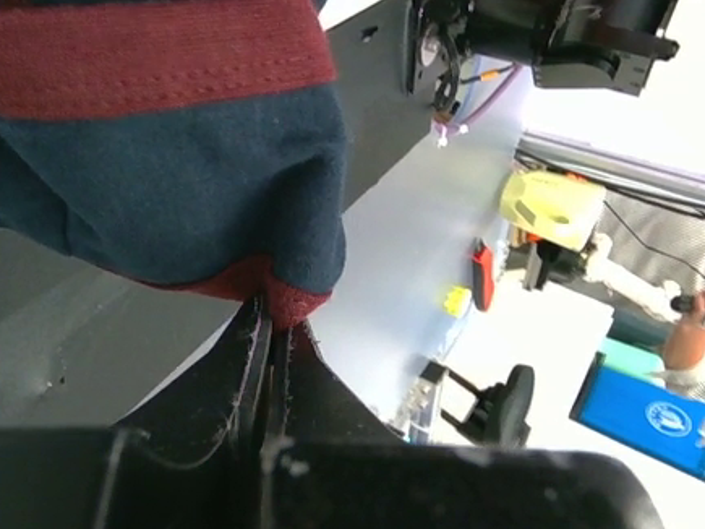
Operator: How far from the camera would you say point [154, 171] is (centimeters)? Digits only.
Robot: 10.5
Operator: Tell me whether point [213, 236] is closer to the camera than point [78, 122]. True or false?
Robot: false
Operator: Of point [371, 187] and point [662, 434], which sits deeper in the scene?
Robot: point [662, 434]
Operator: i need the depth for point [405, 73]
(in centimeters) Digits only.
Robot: 45.5
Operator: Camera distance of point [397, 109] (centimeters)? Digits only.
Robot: 46.5
